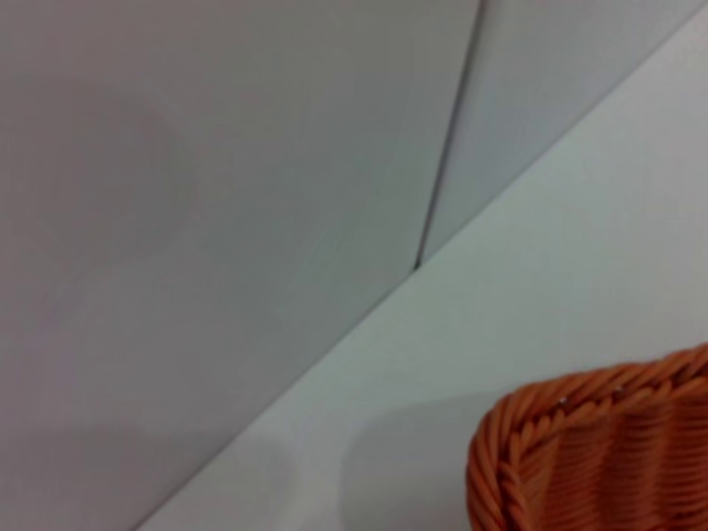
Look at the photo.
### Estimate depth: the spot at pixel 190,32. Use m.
0.132

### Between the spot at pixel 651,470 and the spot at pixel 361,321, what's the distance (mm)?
135

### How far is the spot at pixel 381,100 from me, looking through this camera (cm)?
20.5

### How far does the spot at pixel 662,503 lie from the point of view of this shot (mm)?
249

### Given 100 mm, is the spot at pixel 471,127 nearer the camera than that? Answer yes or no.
No.

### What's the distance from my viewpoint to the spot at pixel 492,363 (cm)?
30.8

